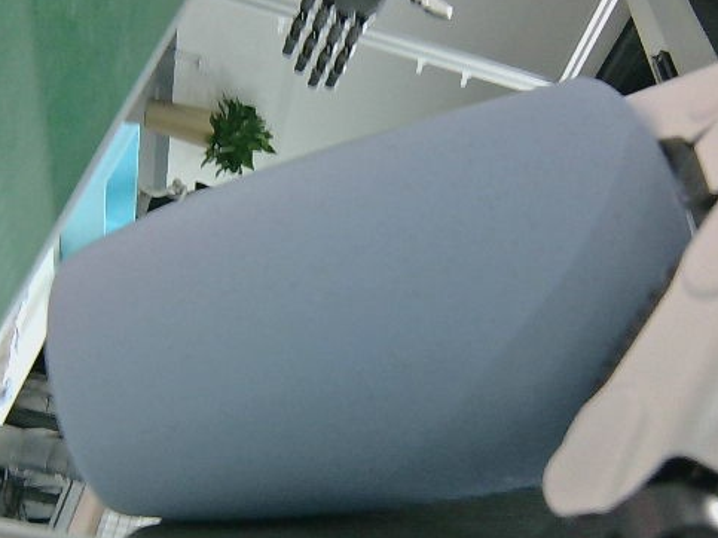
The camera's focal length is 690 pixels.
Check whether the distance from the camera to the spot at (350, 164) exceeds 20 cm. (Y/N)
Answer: N
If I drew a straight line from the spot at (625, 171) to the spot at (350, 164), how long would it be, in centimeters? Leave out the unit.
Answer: 4.9
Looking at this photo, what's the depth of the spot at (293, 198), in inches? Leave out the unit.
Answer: 5.7
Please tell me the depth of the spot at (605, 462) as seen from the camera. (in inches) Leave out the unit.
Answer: 3.6
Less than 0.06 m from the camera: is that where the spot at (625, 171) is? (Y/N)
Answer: N
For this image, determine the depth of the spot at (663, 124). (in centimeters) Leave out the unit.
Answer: 11.4
